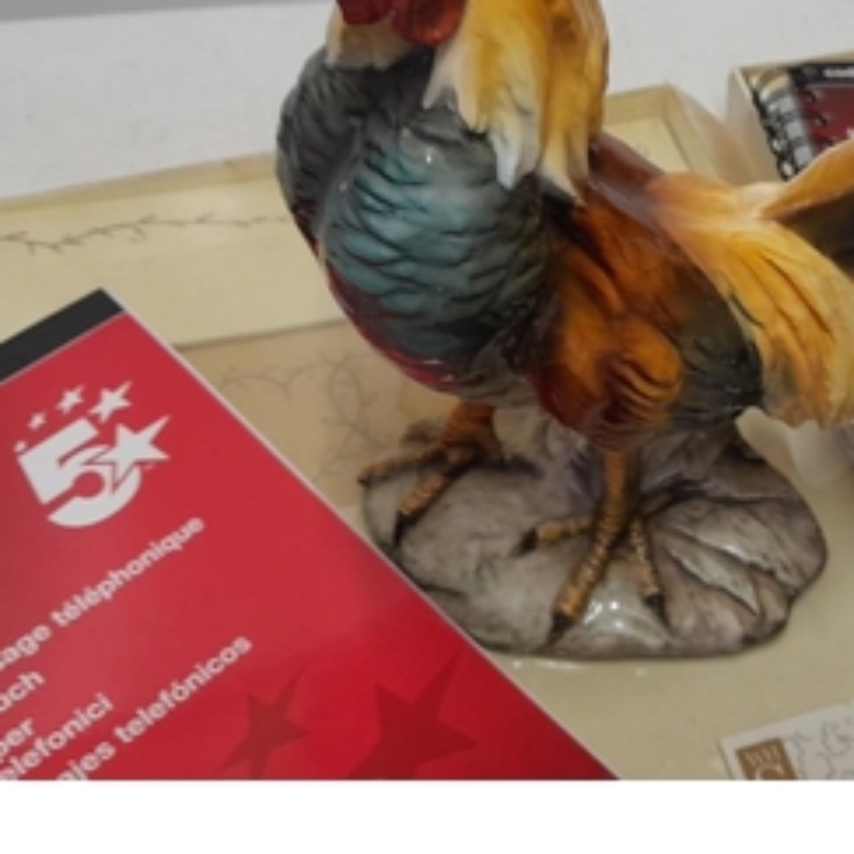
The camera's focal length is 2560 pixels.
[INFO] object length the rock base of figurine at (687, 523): 12.3 cm
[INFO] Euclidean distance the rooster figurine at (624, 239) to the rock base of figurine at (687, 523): 11.8 cm
